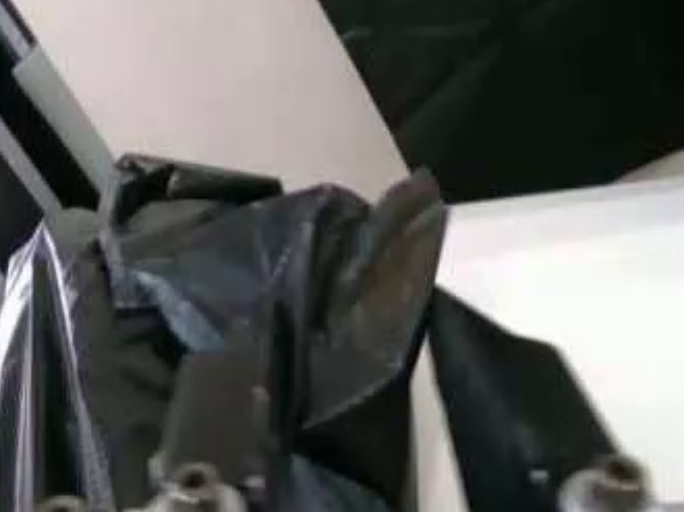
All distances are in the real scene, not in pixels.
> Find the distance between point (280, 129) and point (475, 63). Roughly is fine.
Somewhere around 238 mm.
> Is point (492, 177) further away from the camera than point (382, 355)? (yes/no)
yes
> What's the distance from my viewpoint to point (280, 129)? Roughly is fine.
650 mm, roughly.
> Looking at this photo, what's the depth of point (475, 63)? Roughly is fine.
Roughly 463 mm.
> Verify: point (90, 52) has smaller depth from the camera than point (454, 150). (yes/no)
no
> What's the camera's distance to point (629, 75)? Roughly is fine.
Maybe 449 mm.
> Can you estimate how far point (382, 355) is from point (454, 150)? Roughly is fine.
Close to 382 mm.
